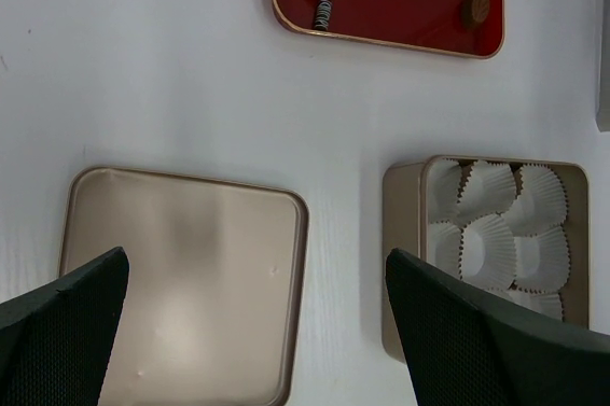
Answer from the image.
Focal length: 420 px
Would cropping away the left half of the photo leave the smooth tan lid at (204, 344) in it?
Answer: No.
The smooth tan lid should sit in the middle of the final image. Trimming is not allowed, only adding canvas: which side, left or right?
Answer: Left.
